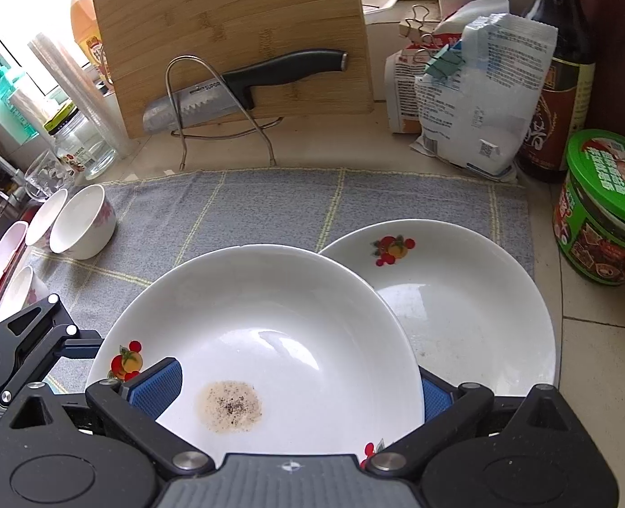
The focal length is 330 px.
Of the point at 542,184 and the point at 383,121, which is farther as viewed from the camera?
the point at 383,121

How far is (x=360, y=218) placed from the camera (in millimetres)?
291

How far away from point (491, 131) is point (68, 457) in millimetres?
307

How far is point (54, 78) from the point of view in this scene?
366mm

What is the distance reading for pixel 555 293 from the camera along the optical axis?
0.666 feet

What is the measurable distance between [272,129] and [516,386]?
380mm

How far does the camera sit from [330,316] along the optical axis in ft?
0.480

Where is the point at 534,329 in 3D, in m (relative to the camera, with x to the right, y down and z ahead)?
(0.135, 0.042, 0.168)

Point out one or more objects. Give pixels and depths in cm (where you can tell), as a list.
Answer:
- grey checked cloth [257, 210]: 33.4 cm
- pale countertop [596, 359]

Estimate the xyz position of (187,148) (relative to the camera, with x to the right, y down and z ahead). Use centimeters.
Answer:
(-17.9, -15.7, 45.3)

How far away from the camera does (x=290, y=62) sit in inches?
10.52

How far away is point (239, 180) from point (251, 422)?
0.944ft

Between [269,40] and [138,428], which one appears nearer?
[138,428]

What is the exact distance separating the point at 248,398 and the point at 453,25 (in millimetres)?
332

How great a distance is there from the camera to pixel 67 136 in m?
0.457

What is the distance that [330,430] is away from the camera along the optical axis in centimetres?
12.6

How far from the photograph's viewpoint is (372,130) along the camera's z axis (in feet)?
1.169

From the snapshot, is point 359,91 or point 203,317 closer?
point 203,317
